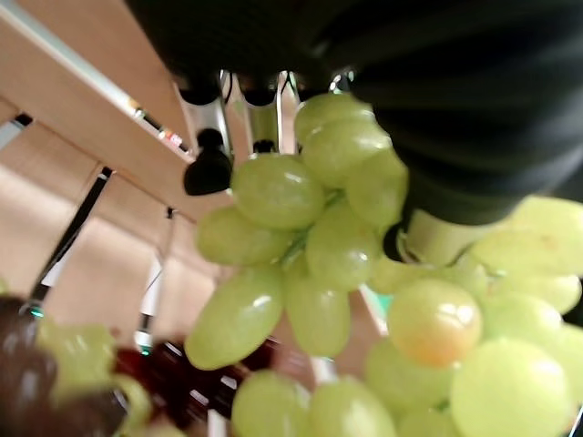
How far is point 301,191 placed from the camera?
0.090 m

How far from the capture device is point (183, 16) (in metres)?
0.063

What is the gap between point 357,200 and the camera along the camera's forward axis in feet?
0.272

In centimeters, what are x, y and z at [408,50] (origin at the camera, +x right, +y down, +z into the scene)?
(1.8, -3.0, 4.7)

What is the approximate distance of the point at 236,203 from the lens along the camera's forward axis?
0.095 meters

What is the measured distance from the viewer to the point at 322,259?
0.092 meters

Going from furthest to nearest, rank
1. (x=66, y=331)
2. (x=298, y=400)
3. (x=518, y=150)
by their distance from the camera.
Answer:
(x=66, y=331) → (x=298, y=400) → (x=518, y=150)

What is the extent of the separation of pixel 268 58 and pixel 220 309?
76mm

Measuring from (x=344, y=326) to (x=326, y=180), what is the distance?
52mm

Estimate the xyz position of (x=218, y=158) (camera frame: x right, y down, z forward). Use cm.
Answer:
(-3.0, -2.9, 10.7)

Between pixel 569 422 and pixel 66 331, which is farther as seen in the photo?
pixel 66 331

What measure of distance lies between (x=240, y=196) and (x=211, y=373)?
178 millimetres

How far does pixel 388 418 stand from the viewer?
0.095 metres

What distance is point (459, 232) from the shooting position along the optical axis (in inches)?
2.65

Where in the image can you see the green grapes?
[310,246]

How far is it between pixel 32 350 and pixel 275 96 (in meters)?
0.142

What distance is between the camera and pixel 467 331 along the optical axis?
0.081 metres

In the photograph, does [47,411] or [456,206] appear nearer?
[456,206]
